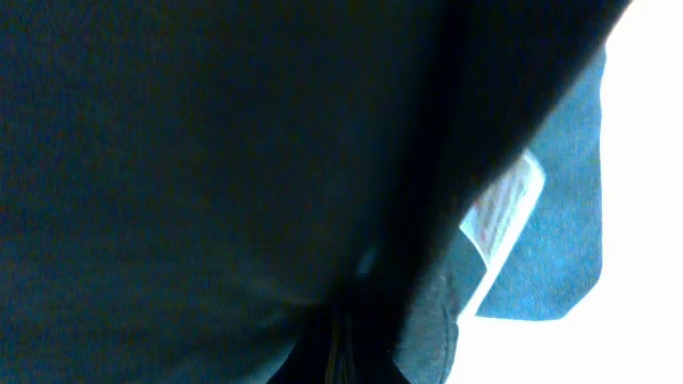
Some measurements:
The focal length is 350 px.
Let me know the depth of the spot at (269, 219). Report lengths in inches. No need to be exact.
Answer: 5
Please report the distance between the lens and the spot at (139, 132). Report lengths in inches. No need to be exact.
Answer: 4
If I drew a straight line from the spot at (606, 254) to the spot at (139, 132), how long would it be (inches)? No need to be exact.
Answer: 7
Depth of the spot at (169, 153) from the viewer (inches)? No need to be exact.
Answer: 4
Report the depth value at the spot at (382, 130). Report lengths in inches. No need to be exact.
Answer: 4
Is the camera closer to the spot at (231, 52) than to the spot at (606, 254)?
Answer: yes
What's the camera's distance to the spot at (544, 264) (inches)? No need to be exact.
Answer: 6
Next, the distance between the spot at (231, 52) and the spot at (269, 219). Report lengths in inches. No need to be exact.
Answer: 2
